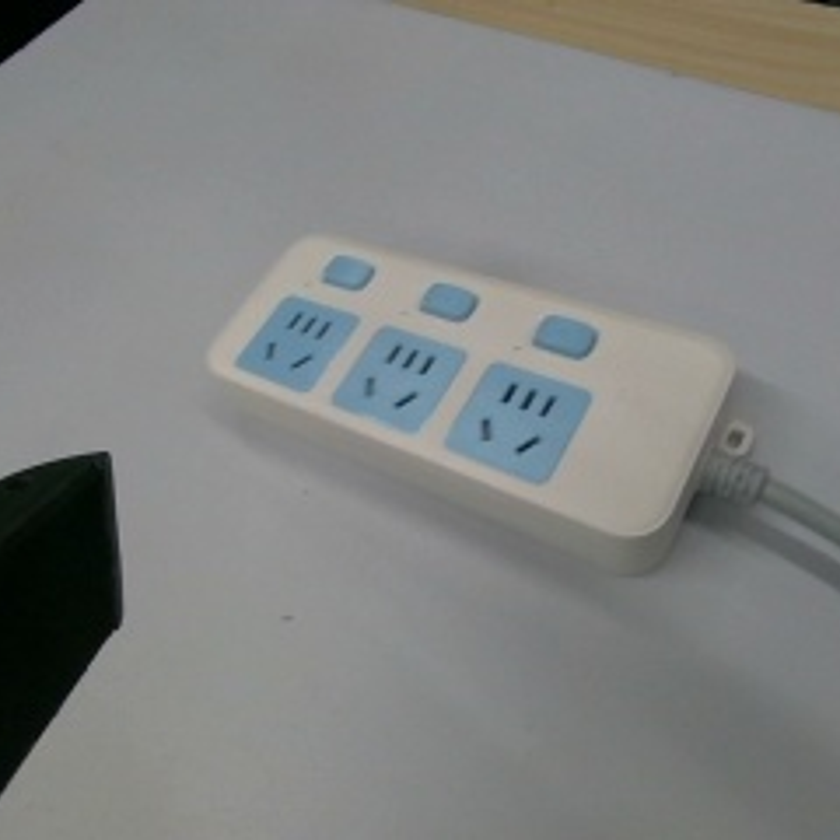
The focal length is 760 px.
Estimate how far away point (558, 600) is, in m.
0.221
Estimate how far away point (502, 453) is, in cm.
21.9
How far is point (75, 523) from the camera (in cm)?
8.1
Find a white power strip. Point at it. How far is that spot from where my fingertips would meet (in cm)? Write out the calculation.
Where the fingertips would meet: at (465, 464), depth ~ 11.2 cm
White power strip: at (533, 400), depth ~ 22.5 cm
Forward = object depth - fingertip depth = 22.5 - 11.2 = 11.3 cm
Right of the fingertips ~ 2.9 cm
Down from the fingertips ~ -1.2 cm
Distance = sqrt(forward**2 + right**2 + down**2) = sqrt(11.3**2 + 2.9**2 + (-1.2)**2) = 11.7 cm
